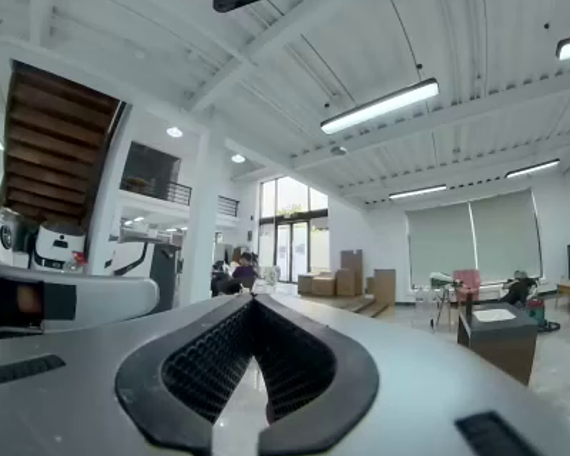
Along the viewing direction, how far away is the wooden staircase seen at x=60, y=157? Give it in feet. 5.5 ft
Looking at this photo, what's the depth of the point at x=267, y=260? Give it in feet. 21.5 ft
What's the front-to-back distance from the point at x=94, y=151 to the point at x=287, y=153, relative to the camera? Give it in feet. 4.5 ft
In this image, which is closer: the point at x=138, y=39 or the point at x=158, y=254? the point at x=138, y=39
Checking: how far is the point at x=87, y=117 from my camera right now? Give it in feet. 5.0 ft
How far back from the lens is the point at x=177, y=94? Give it in feet. 5.7 ft
